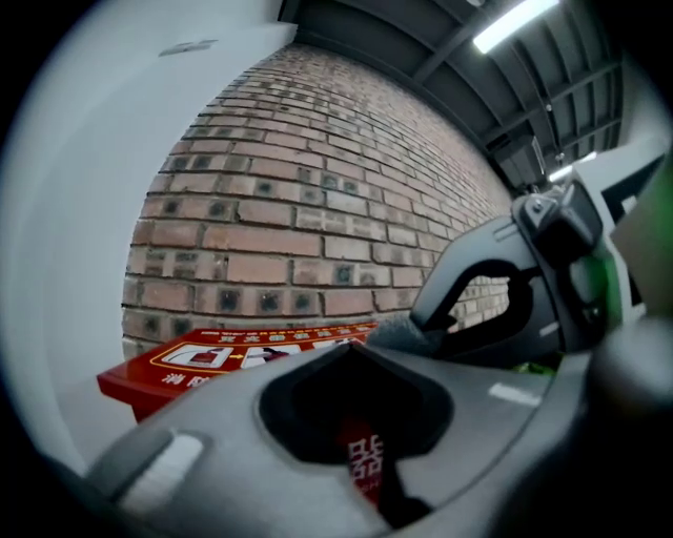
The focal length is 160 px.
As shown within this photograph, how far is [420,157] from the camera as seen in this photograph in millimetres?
606

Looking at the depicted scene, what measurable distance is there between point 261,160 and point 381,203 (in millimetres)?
332

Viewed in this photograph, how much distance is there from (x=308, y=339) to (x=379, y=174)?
48.9 cm

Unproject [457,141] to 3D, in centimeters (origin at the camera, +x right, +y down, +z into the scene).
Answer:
(108.6, -120.1, 107.9)

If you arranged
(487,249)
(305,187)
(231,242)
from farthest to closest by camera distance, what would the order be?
(305,187), (231,242), (487,249)

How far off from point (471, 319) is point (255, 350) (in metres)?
0.731

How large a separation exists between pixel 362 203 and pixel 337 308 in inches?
10.75

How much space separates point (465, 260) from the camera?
0.277ft

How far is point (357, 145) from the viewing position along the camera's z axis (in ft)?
1.468

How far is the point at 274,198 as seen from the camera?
1.012 ft

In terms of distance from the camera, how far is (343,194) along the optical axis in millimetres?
380

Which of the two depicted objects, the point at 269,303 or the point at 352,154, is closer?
the point at 269,303

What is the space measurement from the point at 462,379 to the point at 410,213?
0.509 m

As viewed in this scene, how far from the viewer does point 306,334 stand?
23.2 cm

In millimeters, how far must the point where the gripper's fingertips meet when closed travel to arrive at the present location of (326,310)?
206

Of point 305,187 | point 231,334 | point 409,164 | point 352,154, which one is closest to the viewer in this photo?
point 231,334

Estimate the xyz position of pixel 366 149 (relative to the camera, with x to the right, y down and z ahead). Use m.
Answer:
(0.075, -0.394, 0.461)

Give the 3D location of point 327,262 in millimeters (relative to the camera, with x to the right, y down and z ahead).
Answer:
(-35, -9, 330)

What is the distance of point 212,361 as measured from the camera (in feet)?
0.363

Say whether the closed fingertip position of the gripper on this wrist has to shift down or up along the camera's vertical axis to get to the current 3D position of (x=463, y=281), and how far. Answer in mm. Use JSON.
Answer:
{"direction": "up", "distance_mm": 44}

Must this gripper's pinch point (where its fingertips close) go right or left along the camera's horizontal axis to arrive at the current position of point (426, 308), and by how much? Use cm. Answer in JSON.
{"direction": "right", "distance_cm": 4.6}

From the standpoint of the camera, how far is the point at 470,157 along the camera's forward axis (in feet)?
3.693

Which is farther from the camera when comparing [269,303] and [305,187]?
[305,187]

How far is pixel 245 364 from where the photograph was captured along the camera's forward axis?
121 mm

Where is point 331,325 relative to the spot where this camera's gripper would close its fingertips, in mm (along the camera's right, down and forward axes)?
(-33, 65, 196)

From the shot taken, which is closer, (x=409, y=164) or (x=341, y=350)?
(x=341, y=350)

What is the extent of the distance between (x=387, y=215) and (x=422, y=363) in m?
0.419
